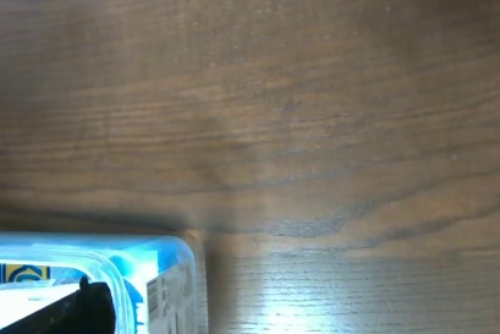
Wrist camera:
Question: What is the lateral distance, with direction, from the gripper tips to the container @ x=122, y=261? I need it in millimetres. Roughly is fine. Write numbers in words.
Answer: One hundred four millimetres to the left

Question: What is the depth gap between the gripper fingertips and the container @ x=122, y=261, along the approach direction only? I need it in millimetres. Roughly is fine. Write numbers in words.
Answer: One hundred seven millimetres

